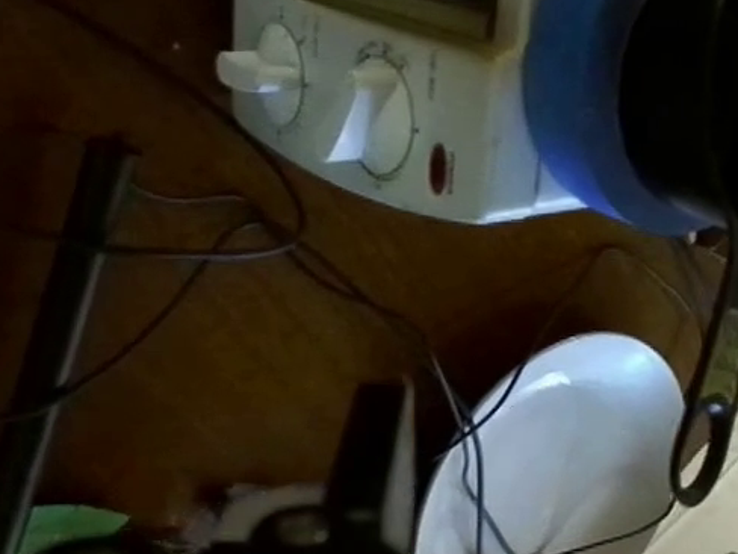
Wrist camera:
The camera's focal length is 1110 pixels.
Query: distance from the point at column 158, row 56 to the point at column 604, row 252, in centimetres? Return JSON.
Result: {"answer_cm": 30.7}
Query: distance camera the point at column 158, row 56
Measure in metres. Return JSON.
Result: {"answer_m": 0.484}
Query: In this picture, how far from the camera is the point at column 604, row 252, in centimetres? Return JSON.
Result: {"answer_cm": 66.9}
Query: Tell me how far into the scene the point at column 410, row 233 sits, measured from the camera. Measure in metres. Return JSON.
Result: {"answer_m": 0.587}
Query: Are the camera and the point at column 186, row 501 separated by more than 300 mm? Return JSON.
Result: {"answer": true}
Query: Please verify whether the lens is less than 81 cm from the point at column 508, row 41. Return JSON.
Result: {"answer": true}
